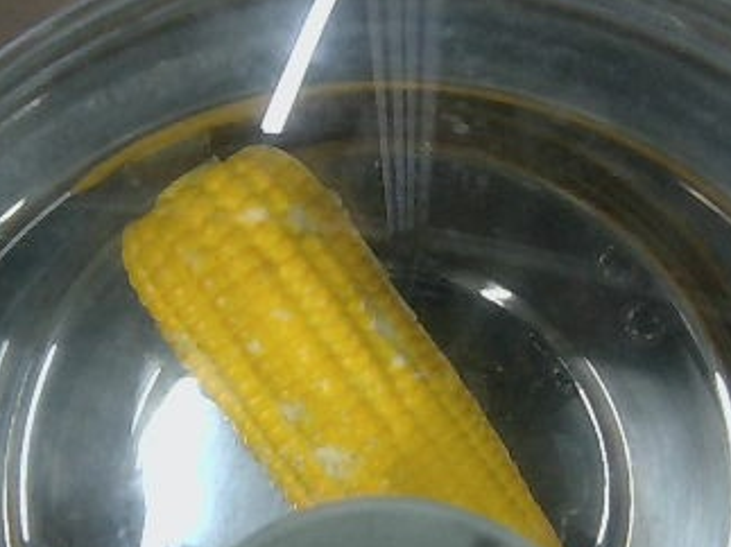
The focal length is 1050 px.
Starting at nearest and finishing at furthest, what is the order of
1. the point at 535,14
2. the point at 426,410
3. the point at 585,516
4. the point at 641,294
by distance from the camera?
the point at 535,14 → the point at 426,410 → the point at 641,294 → the point at 585,516

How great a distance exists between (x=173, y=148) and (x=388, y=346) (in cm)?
6.1

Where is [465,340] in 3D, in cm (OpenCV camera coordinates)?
(2.6, 1.8, 28.2)

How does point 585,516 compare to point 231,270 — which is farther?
point 585,516

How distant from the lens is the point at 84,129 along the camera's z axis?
19.6 cm

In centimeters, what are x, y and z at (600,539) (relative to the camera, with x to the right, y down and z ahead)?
(6.3, 7.1, 28.2)

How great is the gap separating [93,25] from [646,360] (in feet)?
0.520

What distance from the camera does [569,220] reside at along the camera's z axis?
253 mm

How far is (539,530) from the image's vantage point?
240mm

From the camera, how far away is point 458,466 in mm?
226

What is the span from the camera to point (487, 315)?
0.918 ft

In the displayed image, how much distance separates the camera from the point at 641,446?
276mm

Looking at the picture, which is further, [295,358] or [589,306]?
[589,306]

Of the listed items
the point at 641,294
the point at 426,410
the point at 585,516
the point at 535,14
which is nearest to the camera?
the point at 535,14

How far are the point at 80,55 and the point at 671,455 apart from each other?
17.6 centimetres

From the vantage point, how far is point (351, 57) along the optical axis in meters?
0.209

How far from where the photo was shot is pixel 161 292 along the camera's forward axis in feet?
0.728

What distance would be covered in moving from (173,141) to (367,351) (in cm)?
5.9

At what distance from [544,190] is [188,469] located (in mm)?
121

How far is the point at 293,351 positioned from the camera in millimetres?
218

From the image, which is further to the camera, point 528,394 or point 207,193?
point 528,394

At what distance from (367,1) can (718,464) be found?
0.472ft

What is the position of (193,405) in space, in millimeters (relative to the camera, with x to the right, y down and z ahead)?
(-47, 36, 281)
